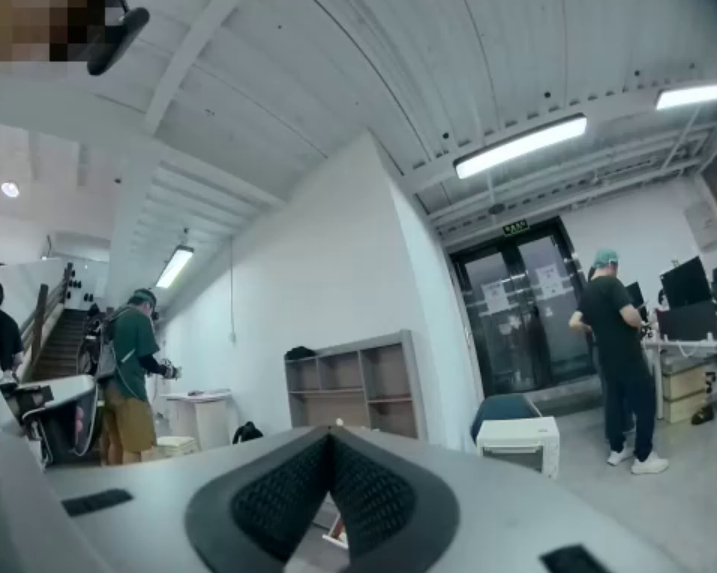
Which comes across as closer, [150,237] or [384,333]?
[384,333]

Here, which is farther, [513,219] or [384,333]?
[513,219]

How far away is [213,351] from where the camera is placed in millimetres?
2348

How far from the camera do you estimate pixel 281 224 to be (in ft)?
6.506

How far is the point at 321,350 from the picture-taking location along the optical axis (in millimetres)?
1421

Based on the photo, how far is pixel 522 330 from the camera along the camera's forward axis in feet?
9.815

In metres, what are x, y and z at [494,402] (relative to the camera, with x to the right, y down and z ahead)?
(0.903, 0.723, 1.254)

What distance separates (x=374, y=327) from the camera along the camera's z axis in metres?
1.288

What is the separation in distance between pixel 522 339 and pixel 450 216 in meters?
2.081

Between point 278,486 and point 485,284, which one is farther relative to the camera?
point 485,284

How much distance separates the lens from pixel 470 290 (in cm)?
352.4

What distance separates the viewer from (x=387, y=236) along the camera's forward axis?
1361mm

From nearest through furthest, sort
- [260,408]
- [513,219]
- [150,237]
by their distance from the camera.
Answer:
[260,408], [150,237], [513,219]

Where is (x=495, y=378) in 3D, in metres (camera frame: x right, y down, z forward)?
(2.125, 1.338, 3.032)

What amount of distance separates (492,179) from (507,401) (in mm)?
2239

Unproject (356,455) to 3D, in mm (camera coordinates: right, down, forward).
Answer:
(1, 68, 77)

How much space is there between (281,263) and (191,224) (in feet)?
4.385

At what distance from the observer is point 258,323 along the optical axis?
1.909 metres

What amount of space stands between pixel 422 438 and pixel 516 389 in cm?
293.8

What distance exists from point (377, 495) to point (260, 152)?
2104mm

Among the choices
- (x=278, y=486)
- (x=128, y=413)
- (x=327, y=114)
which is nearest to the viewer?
(x=278, y=486)

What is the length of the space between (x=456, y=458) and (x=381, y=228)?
1.397 metres

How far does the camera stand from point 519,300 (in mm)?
3096
